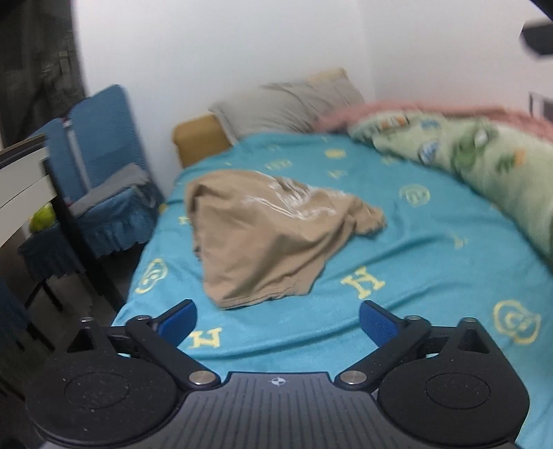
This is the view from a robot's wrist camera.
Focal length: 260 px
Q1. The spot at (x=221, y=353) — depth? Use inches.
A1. Around 10 inches.

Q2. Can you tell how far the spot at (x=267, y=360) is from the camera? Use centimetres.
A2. Around 23 centimetres.

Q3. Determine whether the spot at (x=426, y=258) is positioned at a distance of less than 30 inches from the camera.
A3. Yep.

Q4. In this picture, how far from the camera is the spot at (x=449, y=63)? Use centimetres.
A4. Around 64 centimetres.

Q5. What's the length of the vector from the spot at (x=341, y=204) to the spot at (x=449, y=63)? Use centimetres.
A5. Around 87 centimetres.

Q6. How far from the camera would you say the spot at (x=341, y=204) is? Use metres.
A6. Around 0.39 metres.

